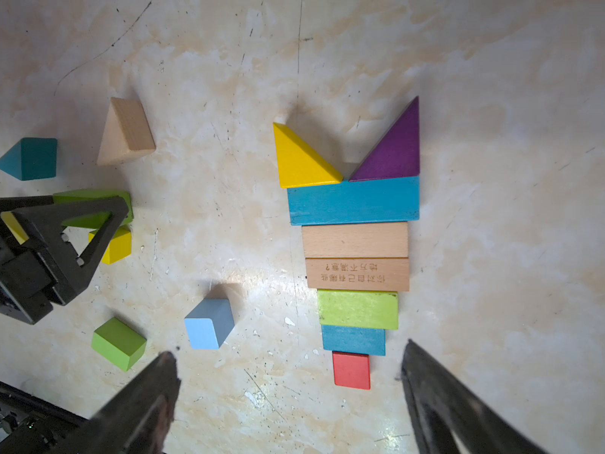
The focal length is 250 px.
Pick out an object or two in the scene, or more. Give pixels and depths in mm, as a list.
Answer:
- red square (351, 369): 218 mm

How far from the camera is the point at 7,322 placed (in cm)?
35.1

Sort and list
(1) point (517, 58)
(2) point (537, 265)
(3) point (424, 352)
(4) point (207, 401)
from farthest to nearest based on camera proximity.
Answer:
(4) point (207, 401), (2) point (537, 265), (1) point (517, 58), (3) point (424, 352)

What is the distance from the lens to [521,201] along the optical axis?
0.173 meters

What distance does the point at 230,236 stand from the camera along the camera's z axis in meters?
0.229

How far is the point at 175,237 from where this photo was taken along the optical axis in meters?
0.243

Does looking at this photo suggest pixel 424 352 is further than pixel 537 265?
No

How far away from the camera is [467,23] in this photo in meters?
0.154

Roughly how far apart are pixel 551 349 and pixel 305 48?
26.6 cm

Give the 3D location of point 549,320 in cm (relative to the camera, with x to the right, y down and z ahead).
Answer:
(17.2, 6.1, 18.8)

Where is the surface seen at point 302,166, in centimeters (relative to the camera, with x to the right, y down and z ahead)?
(-0.1, -3.8, 16.8)

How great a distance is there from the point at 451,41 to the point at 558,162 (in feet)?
0.316

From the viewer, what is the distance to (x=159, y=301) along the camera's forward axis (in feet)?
0.886

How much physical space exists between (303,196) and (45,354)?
441 millimetres

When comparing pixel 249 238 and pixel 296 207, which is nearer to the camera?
pixel 296 207

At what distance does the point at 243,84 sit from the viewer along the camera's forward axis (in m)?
0.192

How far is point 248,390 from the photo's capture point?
272 mm

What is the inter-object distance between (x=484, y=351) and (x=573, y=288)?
0.229ft
